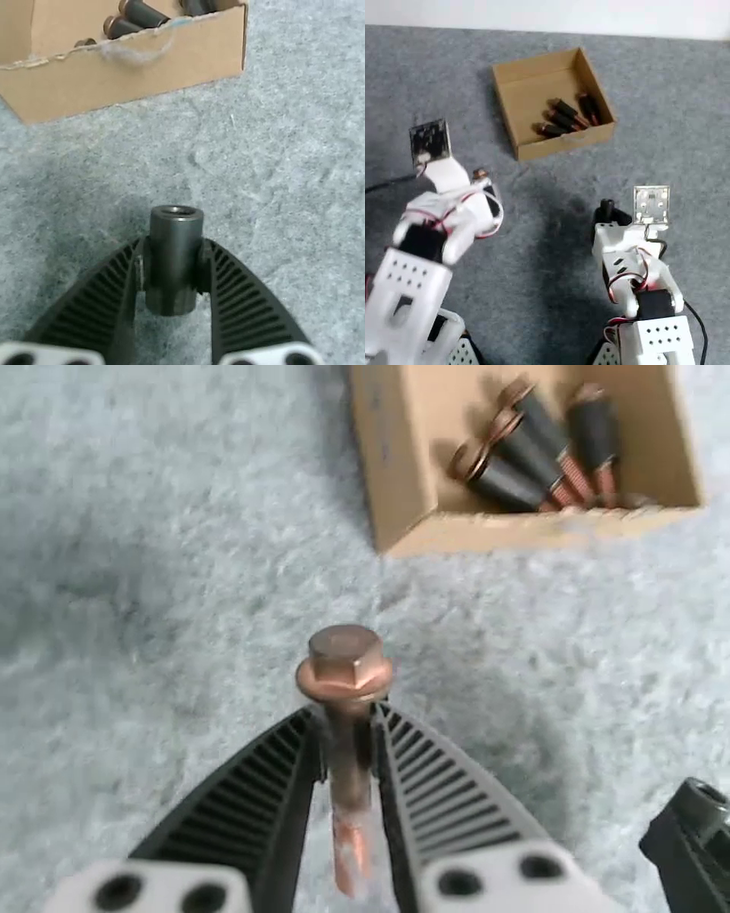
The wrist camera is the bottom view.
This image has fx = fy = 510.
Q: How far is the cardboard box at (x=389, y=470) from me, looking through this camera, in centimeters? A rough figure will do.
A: 22 cm
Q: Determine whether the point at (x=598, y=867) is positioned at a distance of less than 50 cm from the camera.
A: yes
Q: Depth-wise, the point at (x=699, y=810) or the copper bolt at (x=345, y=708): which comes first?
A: the copper bolt at (x=345, y=708)
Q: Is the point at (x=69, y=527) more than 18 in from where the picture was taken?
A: no
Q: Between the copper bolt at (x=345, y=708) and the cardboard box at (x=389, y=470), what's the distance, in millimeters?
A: 140 mm
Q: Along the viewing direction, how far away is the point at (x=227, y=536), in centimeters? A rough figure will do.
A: 22 cm
